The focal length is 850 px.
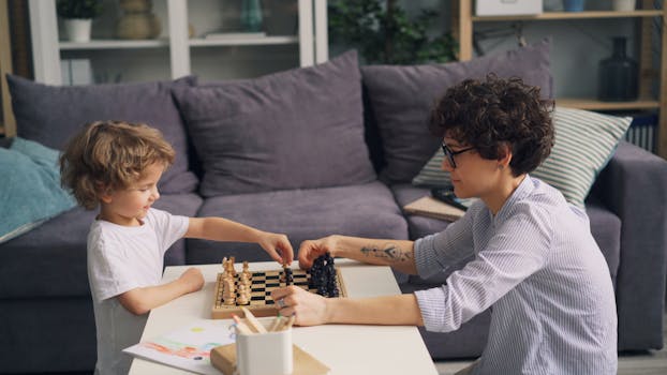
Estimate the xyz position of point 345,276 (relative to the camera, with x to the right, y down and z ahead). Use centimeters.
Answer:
(3, 18, 174)

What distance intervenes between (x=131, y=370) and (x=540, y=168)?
176cm

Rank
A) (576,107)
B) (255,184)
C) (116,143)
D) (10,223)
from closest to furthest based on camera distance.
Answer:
(116,143), (10,223), (255,184), (576,107)

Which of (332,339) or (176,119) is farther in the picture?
(176,119)

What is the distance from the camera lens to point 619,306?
2.65 metres

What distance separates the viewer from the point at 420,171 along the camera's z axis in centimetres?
305

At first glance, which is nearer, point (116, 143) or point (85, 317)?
point (116, 143)

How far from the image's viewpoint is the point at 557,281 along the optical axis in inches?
58.7

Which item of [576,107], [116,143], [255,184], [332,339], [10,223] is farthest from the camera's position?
[576,107]

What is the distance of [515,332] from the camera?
150 centimetres

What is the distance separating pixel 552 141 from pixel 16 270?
1671 millimetres

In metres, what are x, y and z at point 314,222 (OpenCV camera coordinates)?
(-0.06, 0.11, 2.61)

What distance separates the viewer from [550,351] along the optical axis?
148 centimetres

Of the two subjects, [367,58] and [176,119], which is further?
[367,58]

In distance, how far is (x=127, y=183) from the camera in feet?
5.54

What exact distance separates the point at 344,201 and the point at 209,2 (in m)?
1.48

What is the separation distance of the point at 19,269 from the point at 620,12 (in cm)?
270

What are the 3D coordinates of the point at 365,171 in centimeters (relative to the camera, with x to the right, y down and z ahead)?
(12, -6, 312)

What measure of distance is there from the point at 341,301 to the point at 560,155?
149 centimetres

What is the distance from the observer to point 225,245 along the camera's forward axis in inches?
100

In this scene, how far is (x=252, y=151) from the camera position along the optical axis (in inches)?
119

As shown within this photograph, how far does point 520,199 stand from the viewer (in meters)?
1.54

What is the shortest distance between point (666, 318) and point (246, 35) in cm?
212
